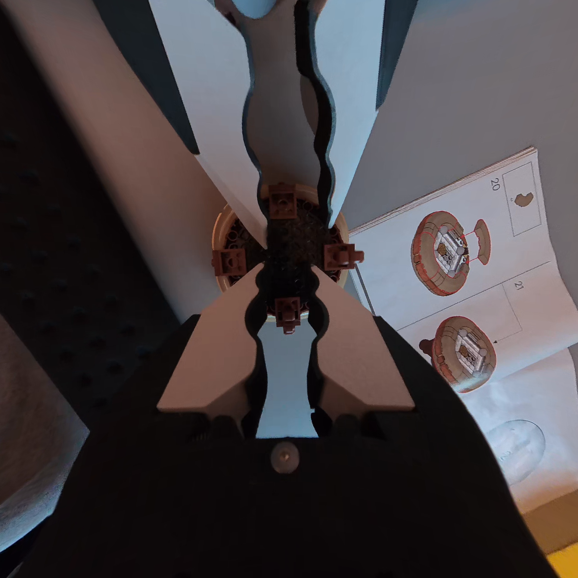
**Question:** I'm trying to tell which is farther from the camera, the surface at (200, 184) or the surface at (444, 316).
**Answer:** The surface at (444, 316).

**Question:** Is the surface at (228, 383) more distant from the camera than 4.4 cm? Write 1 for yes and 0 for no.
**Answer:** 1

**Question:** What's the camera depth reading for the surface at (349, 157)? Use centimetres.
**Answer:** 11 cm.

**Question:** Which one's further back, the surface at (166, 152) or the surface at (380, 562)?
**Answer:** The surface at (166, 152).

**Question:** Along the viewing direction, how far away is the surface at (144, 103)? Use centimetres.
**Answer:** 16 cm.

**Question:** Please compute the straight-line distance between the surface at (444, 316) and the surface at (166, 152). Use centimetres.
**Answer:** 26 cm.

